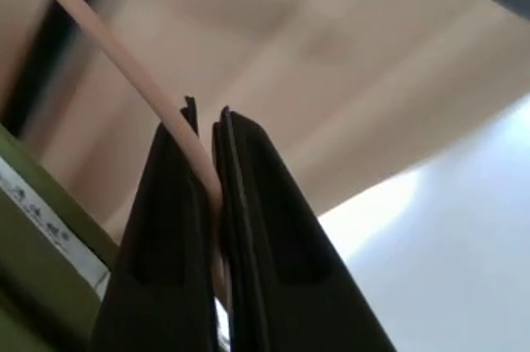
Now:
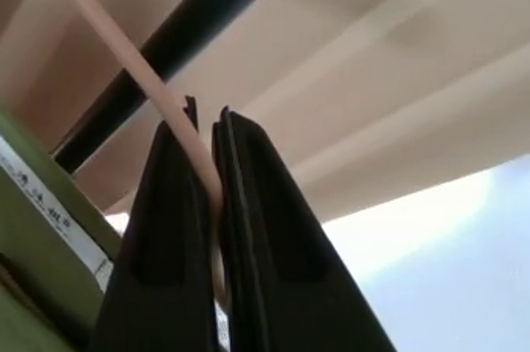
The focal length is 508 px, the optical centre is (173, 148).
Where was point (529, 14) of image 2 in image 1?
[421, 17]
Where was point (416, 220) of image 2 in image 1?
[368, 221]
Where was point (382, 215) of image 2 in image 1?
[337, 222]
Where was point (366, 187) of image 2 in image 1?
[318, 197]
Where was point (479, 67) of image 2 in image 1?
[391, 69]
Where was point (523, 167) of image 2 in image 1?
[453, 158]
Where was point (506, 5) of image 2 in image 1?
[399, 11]
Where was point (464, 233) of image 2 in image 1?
[411, 228]
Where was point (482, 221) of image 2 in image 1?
[426, 214]
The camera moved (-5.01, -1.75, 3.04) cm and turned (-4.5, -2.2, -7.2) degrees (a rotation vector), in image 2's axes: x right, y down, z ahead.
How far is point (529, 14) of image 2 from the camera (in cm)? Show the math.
Match in image 1: (421, 17)
Lens distortion: small
Corrected for the turn = (421, 17) rotated by (4.5, 2.2, 7.2) degrees = (469, 6)
Parallax in x = 469 - 529 = -60 px
Pixels from centre = 469 - 173 = 296 px
Depth = (focal length * move right - pixels from centre * move ahead) / parallax = (508 * (-5.01) - 296 * 3.04) / (-60) = (-2545.08 - 899.84) / (-60) = -3444.92 / (-60) = 57.4 cm
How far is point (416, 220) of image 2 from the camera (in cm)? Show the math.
Match in image 1: (368, 221)
Lens distortion: small
Corrected for the turn = (368, 221) rotated by (4.5, 2.2, 7.2) degrees = (380, 207)
Parallax in x = 380 - 416 = -36 px
Pixels from centre = 380 - 173 = 207 px
Depth = (focal length * move right - pixels from centre * move ahead) / parallax = (508 * (-5.01) - 207 * 3.04) / (-36) = (-2545.08 - 629.28) / (-36) = -3174.36 / (-36) = 88.2 cm
